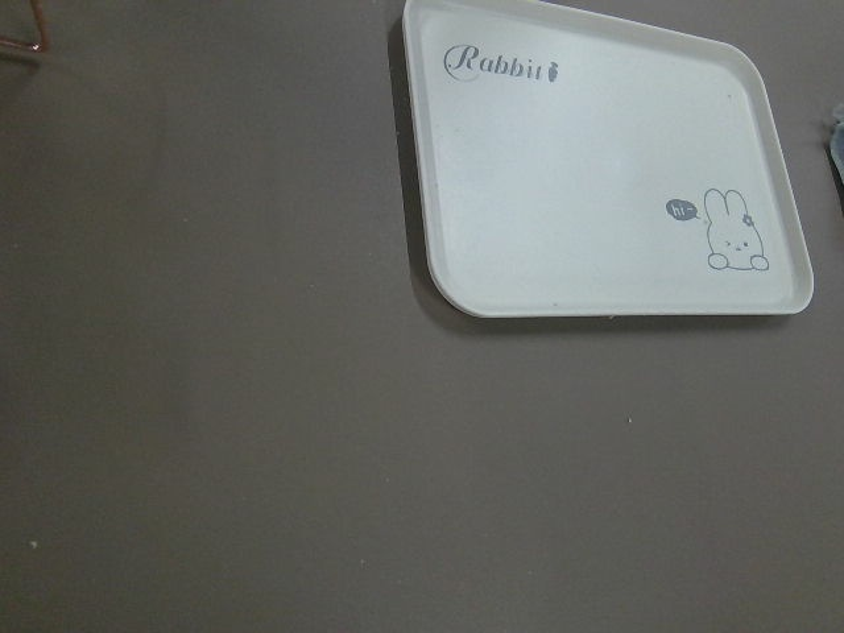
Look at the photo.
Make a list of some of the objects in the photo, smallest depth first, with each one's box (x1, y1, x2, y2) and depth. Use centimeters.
1. copper wire object: [0, 0, 49, 53]; 30.0 cm
2. white rectangular tray: [404, 0, 814, 316]; 40.6 cm

